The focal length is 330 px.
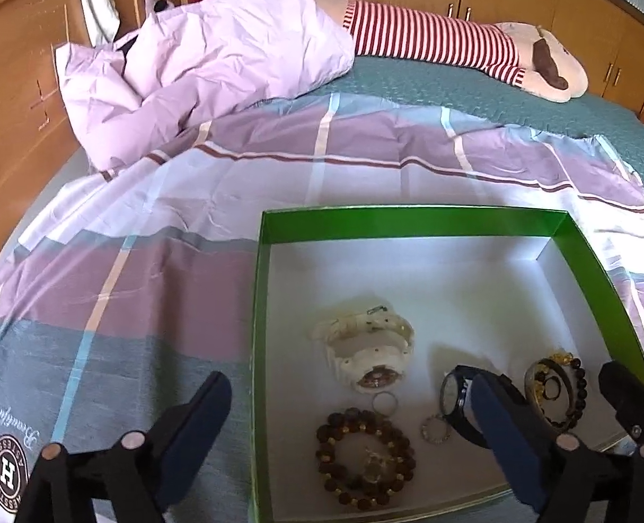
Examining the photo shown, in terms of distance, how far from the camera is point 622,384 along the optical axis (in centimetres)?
8.6

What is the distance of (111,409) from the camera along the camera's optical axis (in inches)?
8.13

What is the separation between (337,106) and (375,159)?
15.0cm

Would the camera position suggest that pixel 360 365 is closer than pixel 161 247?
Yes

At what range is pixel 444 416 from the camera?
0.649 ft

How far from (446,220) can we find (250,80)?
414 millimetres

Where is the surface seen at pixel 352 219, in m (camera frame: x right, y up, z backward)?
(0.023, 0.032, -0.247)

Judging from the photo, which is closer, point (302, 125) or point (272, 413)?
point (272, 413)

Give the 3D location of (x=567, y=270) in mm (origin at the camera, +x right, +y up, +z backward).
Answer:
(232, -4, -247)

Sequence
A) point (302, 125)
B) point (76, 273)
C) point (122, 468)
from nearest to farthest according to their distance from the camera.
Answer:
point (122, 468), point (76, 273), point (302, 125)

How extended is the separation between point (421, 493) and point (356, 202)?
0.29m

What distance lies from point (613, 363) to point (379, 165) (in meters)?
0.35

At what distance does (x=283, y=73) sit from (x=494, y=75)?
2.102ft

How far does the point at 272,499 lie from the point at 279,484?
0.01 metres

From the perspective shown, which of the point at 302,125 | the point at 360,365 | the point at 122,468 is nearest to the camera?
the point at 122,468

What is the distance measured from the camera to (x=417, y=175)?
1.263 ft

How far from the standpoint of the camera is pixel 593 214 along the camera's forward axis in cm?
35.5

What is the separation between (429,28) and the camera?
711 millimetres

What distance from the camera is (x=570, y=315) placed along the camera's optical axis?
9.47 inches

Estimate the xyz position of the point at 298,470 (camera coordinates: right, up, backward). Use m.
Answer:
(-0.018, -0.138, -0.184)

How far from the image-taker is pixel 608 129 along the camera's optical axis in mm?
636

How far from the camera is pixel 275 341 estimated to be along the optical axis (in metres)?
0.25

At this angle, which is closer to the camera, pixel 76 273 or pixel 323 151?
pixel 76 273
